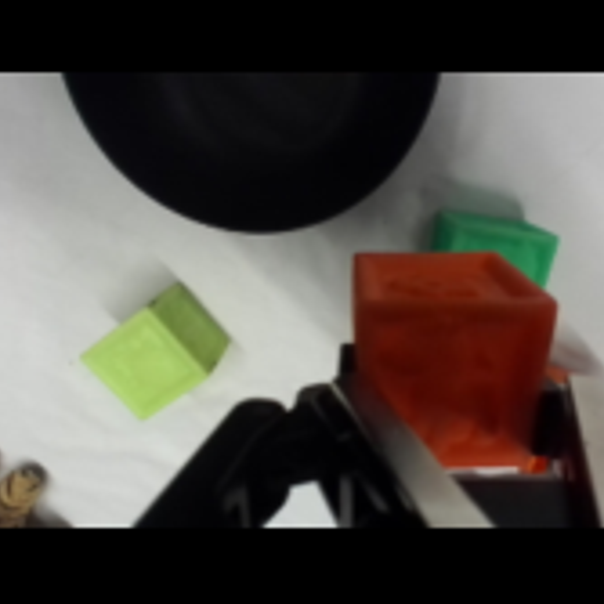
What distance separates the white table @ (12, 240) from the camera? 0.311m
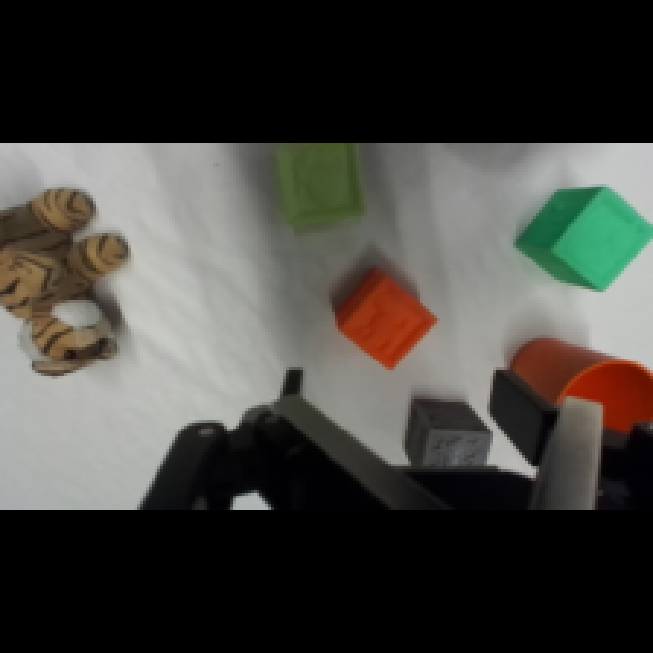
What distance separates the striped tiger toy @ (59, 278) from the camera? 0.234m
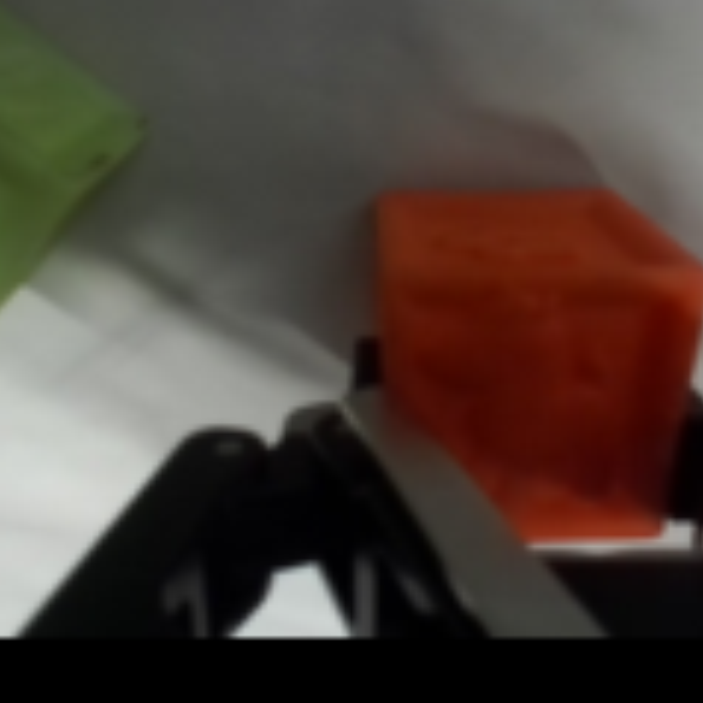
What distance separates the red cube @ (534, 351) from the camera? 0.116m
